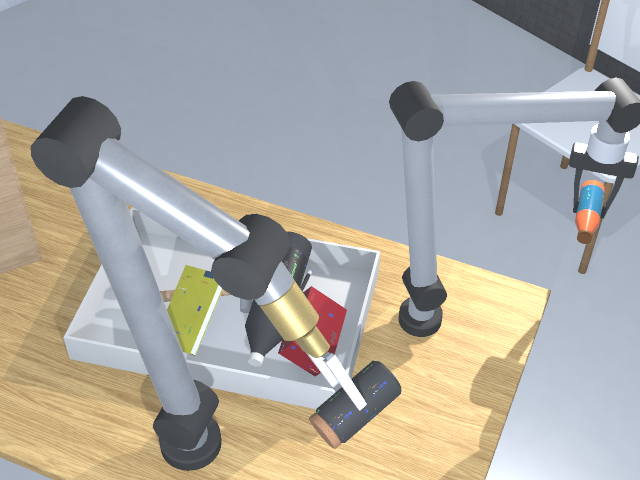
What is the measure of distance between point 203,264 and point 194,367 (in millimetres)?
344

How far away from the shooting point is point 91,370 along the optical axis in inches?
82.99

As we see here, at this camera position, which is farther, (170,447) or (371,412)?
(170,447)

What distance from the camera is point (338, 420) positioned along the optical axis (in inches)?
63.71

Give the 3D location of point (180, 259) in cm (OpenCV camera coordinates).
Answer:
(-32.8, 4.6, 232.5)

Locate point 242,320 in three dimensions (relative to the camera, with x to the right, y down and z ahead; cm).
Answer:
(-17.3, 17.9, 220.1)

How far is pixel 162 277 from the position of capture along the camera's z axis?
2.286 m

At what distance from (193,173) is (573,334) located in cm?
151.8

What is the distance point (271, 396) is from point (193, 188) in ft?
2.206

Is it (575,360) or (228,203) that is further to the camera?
(575,360)

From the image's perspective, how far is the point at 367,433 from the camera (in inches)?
79.01

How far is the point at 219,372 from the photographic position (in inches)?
79.97

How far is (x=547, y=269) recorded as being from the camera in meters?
3.438

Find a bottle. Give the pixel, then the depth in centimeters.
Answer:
(589, 210), 208.6 centimeters

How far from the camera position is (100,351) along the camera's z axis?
2078mm

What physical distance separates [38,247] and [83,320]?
25.8 centimetres

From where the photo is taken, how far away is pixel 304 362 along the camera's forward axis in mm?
2069

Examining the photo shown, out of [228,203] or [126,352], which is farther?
[228,203]

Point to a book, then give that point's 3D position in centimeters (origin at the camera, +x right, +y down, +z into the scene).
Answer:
(193, 306), at (-26.9, 14.1, 210.0)
